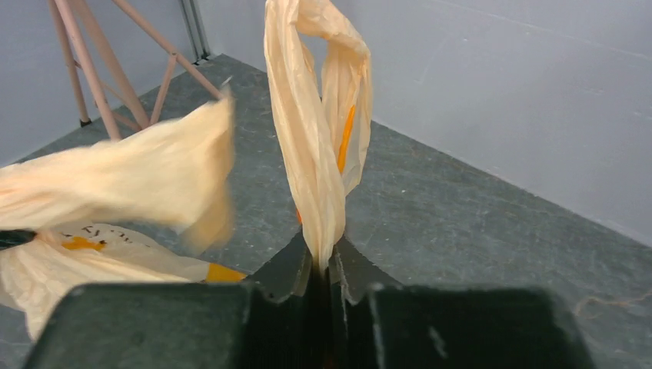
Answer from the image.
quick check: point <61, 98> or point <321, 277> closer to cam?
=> That's point <321, 277>.
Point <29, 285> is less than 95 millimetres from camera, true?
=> No
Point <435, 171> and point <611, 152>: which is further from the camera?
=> Farther: point <435, 171>
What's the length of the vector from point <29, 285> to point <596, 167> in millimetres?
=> Estimated: 604 millimetres.
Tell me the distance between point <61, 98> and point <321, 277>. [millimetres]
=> 768 millimetres or so.
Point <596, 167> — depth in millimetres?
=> Roughly 457 millimetres from the viewpoint.
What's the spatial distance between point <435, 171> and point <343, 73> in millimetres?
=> Approximately 482 millimetres.
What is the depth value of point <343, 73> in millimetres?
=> About 115 millimetres.
